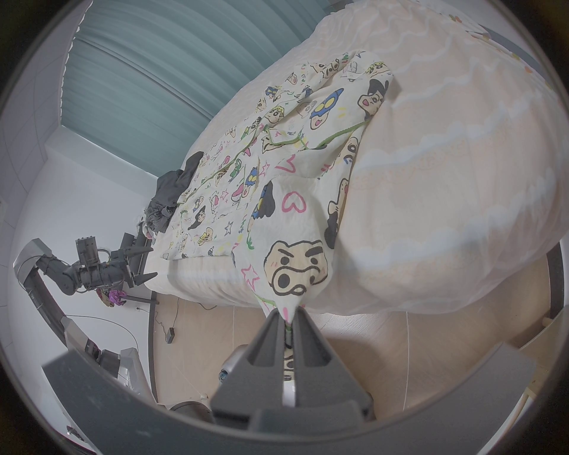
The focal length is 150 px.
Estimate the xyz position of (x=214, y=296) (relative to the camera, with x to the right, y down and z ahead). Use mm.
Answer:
(-142, 140, 279)

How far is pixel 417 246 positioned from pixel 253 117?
0.433m

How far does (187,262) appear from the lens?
305 mm

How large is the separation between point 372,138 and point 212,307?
1189 millimetres

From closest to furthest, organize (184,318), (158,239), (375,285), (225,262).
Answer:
(375,285)
(225,262)
(158,239)
(184,318)

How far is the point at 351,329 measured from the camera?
0.427m

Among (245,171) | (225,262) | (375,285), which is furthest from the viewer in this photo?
(245,171)

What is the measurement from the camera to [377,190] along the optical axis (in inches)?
4.33

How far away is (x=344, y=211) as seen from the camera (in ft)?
0.402

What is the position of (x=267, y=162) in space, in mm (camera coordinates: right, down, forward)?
(-23, -88, 198)

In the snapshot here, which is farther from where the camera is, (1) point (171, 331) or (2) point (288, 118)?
(1) point (171, 331)

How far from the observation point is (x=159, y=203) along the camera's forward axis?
61.2cm

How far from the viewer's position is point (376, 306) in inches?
5.08

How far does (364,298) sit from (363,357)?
459 millimetres

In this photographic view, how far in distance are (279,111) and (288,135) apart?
0.246ft

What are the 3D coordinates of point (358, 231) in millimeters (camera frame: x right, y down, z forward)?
(57, 3, 112)

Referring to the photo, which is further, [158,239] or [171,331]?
[171,331]

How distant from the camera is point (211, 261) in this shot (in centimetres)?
23.3

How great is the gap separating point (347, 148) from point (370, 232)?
0.081 meters

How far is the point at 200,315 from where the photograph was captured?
98.9 centimetres

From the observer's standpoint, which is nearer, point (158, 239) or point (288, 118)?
point (288, 118)

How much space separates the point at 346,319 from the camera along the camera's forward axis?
451 millimetres

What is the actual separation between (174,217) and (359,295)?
0.698 m
